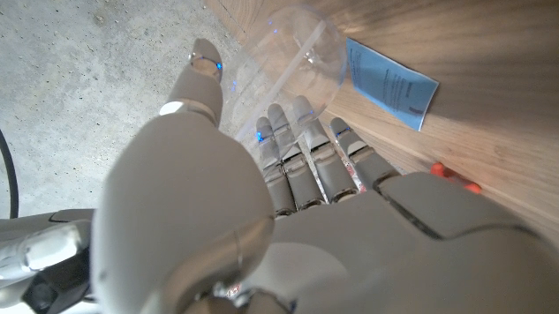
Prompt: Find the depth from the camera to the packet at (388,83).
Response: roughly 161mm

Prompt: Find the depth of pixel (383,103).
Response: roughly 189mm

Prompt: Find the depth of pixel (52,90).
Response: roughly 598mm

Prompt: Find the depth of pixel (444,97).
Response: roughly 131mm

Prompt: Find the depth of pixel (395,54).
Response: roughly 137mm

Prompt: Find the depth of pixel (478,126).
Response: roughly 126mm

